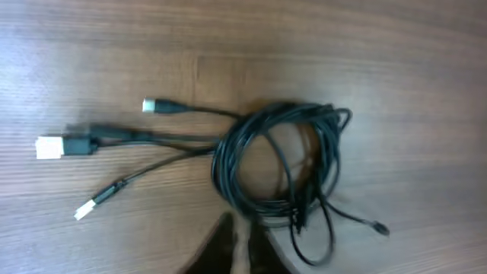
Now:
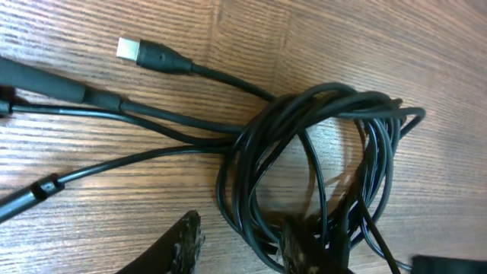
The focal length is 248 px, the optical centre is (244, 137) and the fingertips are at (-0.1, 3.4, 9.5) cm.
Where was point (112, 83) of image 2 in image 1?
[142, 124]
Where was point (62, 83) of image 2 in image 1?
[119, 131]
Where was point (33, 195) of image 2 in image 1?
[114, 188]
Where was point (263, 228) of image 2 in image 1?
[245, 199]
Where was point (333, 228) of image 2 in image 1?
[302, 198]
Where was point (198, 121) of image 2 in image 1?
[195, 137]
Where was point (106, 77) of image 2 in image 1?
[138, 121]
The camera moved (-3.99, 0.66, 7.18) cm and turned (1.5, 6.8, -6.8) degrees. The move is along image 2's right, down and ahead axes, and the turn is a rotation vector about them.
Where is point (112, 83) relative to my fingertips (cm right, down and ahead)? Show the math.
Same point in image 1: (142, 124)
Lens distortion: small
With the camera's turn undone = (142, 124) rotated by (-1.5, -6.8, 6.8) degrees = (108, 115)
Disparity in y = 115 − 83 = 32 px
Pixels from centre = 115 − 137 = -22 px
Depth = (focal length × move down − pixels from centre × move ahead) / disparity = (248 × 0.66 − (-22) × 7.18) / 32 = (163.68 − (-157.96)) / 32 = 321.64 / 32 = 10.1 cm
Right of the camera = (x − centre x) × depth / focal length = (112 − 244) × 10.1 / 248 = -5.4 cm
Down from the camera = (y − centre y) × depth / focal length = (83 − 137) × 10.1 / 248 = -2.2 cm
Offset = (right, down, depth) − fingertips = (-5.4, -2.2, 10.1) − (-0.1, 3.4, 9.5) = (-5.3, -5.6, 0.6) cm
Between the fingers? no
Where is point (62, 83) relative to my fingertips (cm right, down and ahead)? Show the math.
Same point in image 1: (119, 131)
Lens distortion: small
With the camera's turn undone = (119, 131) rotated by (-1.5, -6.8, 6.8) degrees = (81, 120)
Disparity in y = 120 − 83 = 37 px
Pixels from centre = 120 − 137 = -17 px
Depth = (focal length × move down − pixels from centre × move ahead) / disparity = (248 × 0.66 − (-17) × 7.18) / 37 = (163.68 − (-122.06)) / 37 = 285.74 / 37 = 7.7 cm
Right of the camera = (x − centre x) × depth / focal length = (62 − 244) × 7.7 / 248 = -5.7 cm
Down from the camera = (y − centre y) × depth / focal length = (83 − 137) × 7.7 / 248 = -1.7 cm
Offset = (right, down, depth) − fingertips = (-5.7, -1.7, 7.7) − (-0.1, 3.4, 9.5) = (-5.6, -5.1, -1.8) cm
Between the fingers? no
